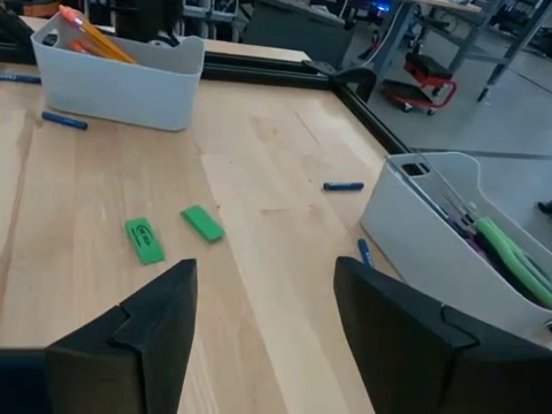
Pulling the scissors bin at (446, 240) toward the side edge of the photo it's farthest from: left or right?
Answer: left
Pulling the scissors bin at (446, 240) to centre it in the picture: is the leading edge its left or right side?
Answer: left
